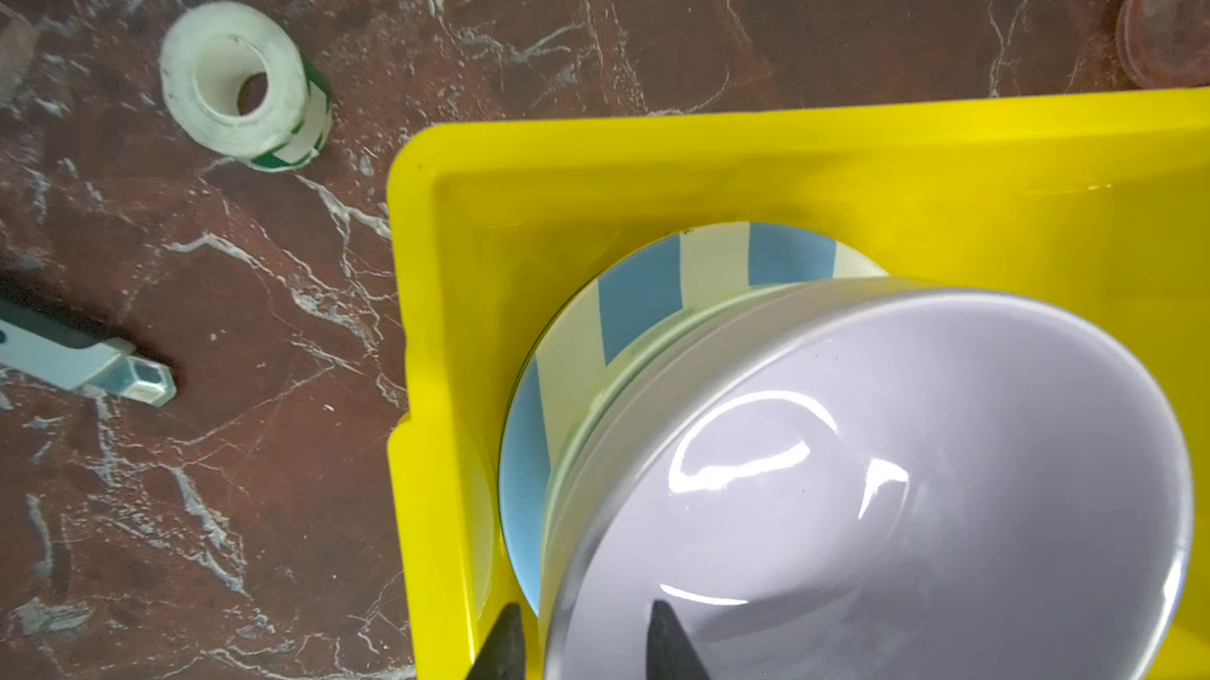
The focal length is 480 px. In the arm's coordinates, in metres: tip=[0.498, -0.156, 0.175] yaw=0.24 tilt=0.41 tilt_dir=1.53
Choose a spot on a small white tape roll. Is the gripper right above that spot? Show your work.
Small white tape roll: at (224, 44)
Going straight down, the gripper lands at: (581, 628)
Gap right in the picture ≈ -0.125 m
Gap up in the picture ≈ 0.156 m
Picture right, in the arm's axes = (cos(yaw), sin(yaw)) = (cos(0.24), sin(0.24)) = (0.971, 0.238)
Picture up, in the arm's axes = (-sin(yaw), cos(yaw)) = (-0.238, 0.971)
Move = gap right · picture right + gap up · picture up = -0.125 · (0.971, 0.238) + 0.156 · (-0.238, 0.971) = (-0.159, 0.122) m
New position = tip + move = (0.498, -0.156) + (-0.159, 0.122) = (0.339, -0.034) m
Length of the move = √((-0.159)² + 0.122²) = 0.200 m
Lined up (within 0.02 m)? 0.200 ≥ 0.02, so no
